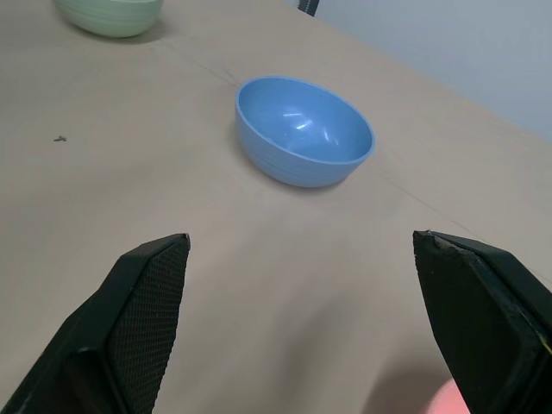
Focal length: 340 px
**Question:** Estimate depth: the surface at (265, 85).
**Answer:** 31.8 cm.

**Question:** I wonder if the surface at (542, 317) is further away from the camera than the blue bowl @ (304, 130). Yes or no?
**Answer:** No.

**Question:** Can you tell how far the surface at (260, 165) is from the camera?
**Answer:** 27.9 cm.

**Question:** please estimate depth for the surface at (170, 290)
**Answer:** 8.5 cm.

